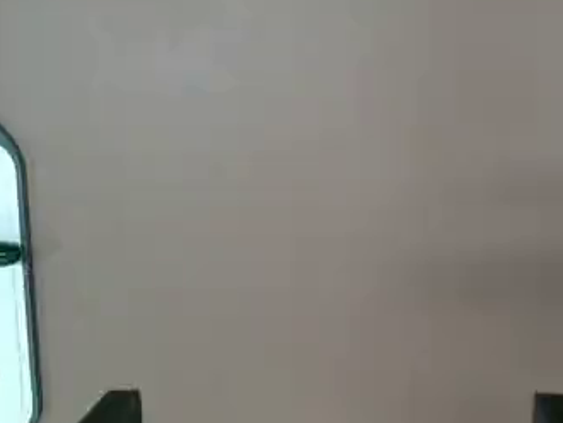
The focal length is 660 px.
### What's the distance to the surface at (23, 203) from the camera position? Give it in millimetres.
I'd say 686 millimetres.

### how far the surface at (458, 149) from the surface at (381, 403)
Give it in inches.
Looks like 10 inches.

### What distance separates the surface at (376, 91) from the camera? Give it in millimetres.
Estimated at 619 millimetres.

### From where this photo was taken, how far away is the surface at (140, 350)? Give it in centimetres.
Around 70 centimetres.

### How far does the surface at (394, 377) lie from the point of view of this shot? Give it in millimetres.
About 659 millimetres.

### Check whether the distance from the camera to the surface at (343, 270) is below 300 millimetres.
no

